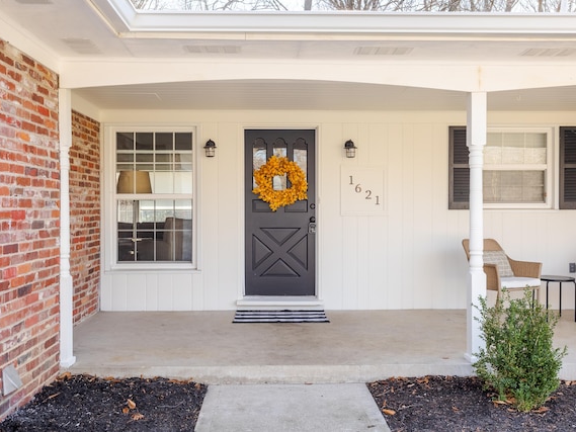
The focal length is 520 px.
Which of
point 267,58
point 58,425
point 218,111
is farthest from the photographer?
point 218,111

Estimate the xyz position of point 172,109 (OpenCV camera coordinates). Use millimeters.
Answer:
(-1308, -1204, 5886)

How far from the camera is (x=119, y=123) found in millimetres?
5901

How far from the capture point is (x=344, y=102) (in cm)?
545

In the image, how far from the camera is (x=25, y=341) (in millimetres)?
3393

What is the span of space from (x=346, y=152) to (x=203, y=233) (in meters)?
1.88

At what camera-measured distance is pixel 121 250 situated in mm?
6014

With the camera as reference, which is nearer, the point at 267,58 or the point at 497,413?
the point at 497,413

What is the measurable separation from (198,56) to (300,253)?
286cm

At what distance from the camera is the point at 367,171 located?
6.00 metres

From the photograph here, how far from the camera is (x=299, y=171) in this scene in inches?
236

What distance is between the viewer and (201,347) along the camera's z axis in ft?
14.6

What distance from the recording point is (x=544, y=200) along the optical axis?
20.0 ft

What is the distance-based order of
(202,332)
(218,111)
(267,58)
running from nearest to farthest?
(267,58), (202,332), (218,111)

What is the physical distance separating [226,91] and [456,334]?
10.3 ft

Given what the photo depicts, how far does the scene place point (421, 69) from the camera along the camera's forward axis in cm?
408

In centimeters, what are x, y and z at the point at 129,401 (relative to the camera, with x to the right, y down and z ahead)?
(-106, 123, 346)

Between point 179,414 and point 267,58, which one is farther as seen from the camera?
point 267,58

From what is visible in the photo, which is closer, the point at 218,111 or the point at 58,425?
the point at 58,425

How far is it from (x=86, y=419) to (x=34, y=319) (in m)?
0.79

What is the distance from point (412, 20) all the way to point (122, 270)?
4126mm

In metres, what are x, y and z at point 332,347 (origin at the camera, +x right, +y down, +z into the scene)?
(0.38, 1.13, 4.45)

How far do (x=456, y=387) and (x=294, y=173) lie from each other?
3.02 meters
